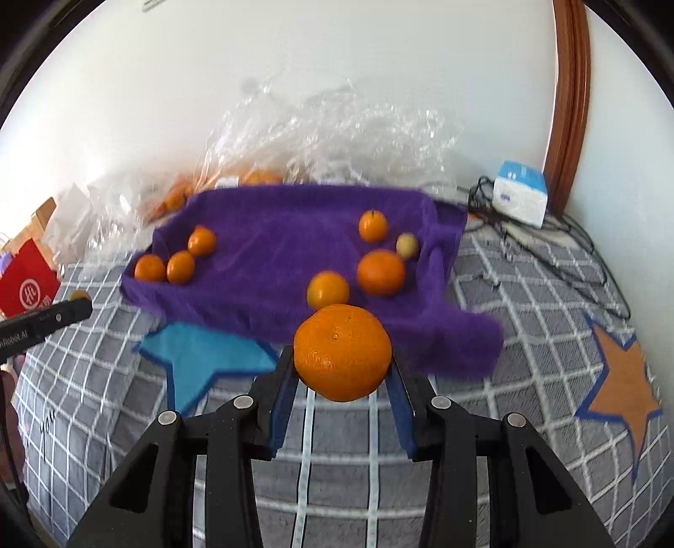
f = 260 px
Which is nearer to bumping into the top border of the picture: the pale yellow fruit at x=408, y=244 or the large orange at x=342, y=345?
the pale yellow fruit

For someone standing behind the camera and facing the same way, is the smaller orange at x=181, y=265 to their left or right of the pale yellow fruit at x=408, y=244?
left

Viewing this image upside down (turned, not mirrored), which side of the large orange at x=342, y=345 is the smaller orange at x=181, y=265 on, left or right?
right

